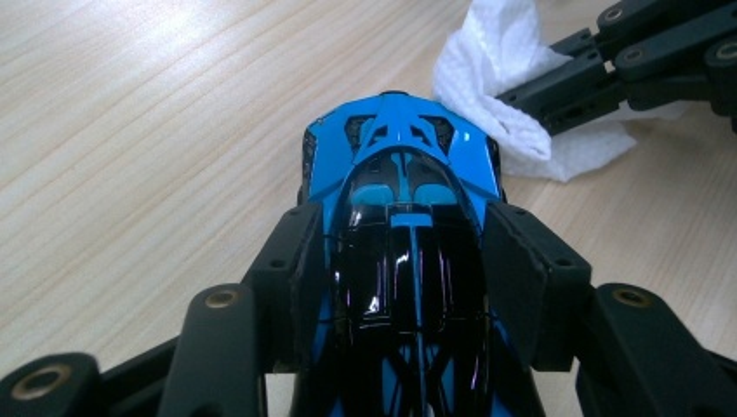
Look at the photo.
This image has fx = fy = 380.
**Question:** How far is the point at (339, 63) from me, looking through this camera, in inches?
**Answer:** Roughly 6.8 inches.

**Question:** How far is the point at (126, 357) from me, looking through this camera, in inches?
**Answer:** Roughly 4.7 inches.

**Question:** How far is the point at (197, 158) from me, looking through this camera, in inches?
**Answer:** Roughly 5.9 inches.

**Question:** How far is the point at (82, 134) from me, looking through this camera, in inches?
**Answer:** Roughly 6.0 inches.

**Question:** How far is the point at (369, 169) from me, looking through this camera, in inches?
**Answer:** Roughly 4.9 inches.

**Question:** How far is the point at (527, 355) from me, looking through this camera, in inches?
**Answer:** Roughly 2.9 inches.

